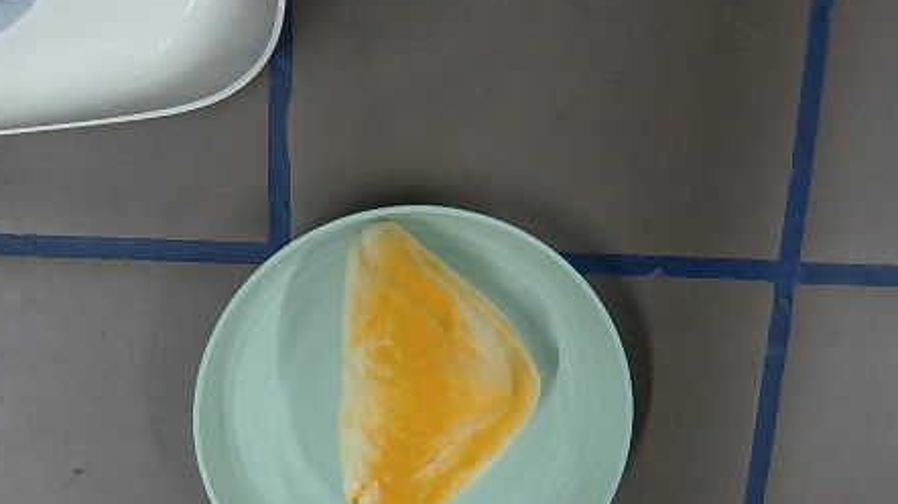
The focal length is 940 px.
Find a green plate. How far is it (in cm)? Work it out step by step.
Position in the image: (273, 356)
Edge pixels: (194, 414), (630, 414)
Apparent size = 630 − 194 = 436 px
Real size ≈ 20.0 cm
Depth = focal length × real size ÷ apparent size = 940 × 20.0 ÷ 436 = 43.1 cm
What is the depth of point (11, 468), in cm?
45.0
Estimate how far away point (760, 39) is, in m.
0.418
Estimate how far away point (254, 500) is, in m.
0.442
